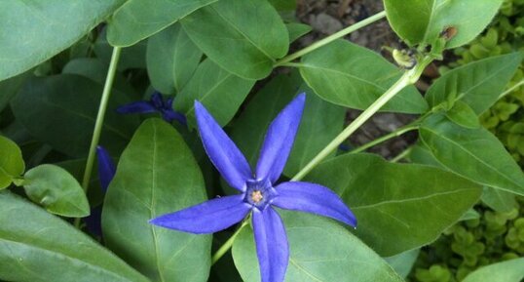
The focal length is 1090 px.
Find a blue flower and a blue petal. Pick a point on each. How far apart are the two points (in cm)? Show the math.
Blue flower: at (104, 183), depth ~ 40.0 cm
Blue petal: at (206, 216), depth ~ 34.3 cm
Difference across the image ~ 4.1 cm
Depth difference = 40.0 - 34.3 = 5.7 cm
Straight-line distance = sqrt(difference across the image**2 + depth difference**2) = sqrt(4.1**2 + 5.7**2) = 7.0 cm
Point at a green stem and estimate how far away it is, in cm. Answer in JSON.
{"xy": [100, 121], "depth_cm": 40.4}
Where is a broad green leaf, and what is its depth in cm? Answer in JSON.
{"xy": [395, 199], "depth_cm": 39.6}
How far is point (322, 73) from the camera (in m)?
0.41
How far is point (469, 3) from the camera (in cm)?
35.9
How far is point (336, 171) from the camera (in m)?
0.41
